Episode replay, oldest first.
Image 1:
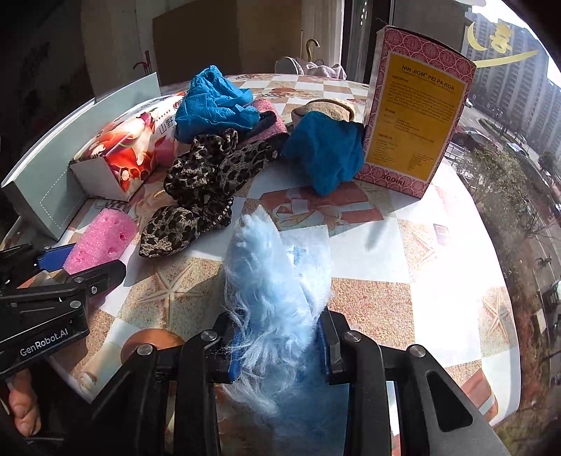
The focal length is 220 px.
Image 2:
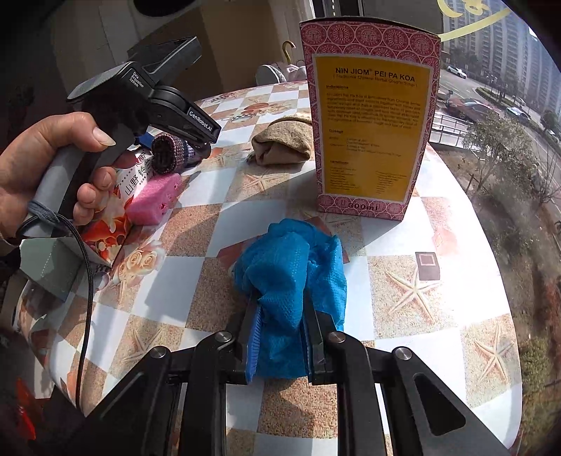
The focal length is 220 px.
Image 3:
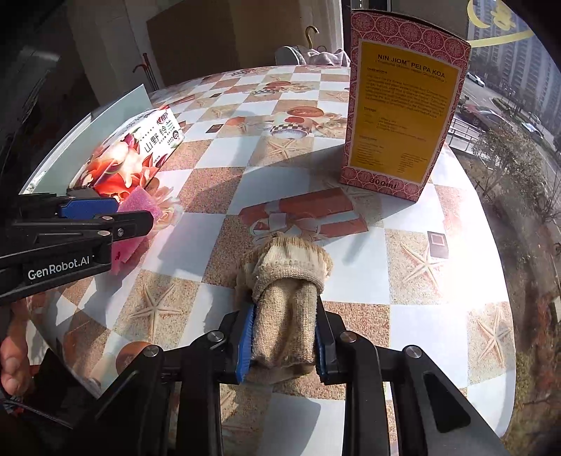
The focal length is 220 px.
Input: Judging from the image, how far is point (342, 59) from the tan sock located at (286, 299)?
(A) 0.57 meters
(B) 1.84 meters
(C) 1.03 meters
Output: (C)
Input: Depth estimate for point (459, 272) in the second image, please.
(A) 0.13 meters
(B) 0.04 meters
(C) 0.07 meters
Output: (A)
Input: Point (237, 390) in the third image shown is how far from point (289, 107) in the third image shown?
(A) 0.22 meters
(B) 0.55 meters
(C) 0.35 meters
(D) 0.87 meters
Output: (C)
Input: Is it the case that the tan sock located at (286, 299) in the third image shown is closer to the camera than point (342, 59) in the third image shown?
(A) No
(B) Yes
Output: (B)
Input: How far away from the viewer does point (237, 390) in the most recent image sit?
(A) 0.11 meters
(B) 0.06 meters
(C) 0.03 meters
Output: (A)
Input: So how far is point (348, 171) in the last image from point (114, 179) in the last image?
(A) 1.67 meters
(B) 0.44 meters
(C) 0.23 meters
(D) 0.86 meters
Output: (C)
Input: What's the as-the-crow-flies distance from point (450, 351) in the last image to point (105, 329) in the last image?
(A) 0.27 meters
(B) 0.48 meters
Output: (A)
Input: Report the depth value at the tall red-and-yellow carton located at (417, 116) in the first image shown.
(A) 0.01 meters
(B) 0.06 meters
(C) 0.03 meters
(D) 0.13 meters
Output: (D)
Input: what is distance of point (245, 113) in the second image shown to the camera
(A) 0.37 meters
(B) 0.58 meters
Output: (A)
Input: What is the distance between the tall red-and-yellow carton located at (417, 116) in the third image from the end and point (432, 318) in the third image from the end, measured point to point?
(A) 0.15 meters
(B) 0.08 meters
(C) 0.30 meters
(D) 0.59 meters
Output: (A)
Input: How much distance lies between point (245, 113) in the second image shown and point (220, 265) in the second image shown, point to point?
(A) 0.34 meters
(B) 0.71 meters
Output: (A)
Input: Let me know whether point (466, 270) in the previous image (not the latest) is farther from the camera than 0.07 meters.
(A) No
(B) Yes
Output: (B)
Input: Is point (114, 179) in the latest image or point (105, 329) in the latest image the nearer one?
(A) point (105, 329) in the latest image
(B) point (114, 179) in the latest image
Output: (A)
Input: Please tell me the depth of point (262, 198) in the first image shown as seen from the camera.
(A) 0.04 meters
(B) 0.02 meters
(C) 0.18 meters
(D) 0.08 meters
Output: (C)
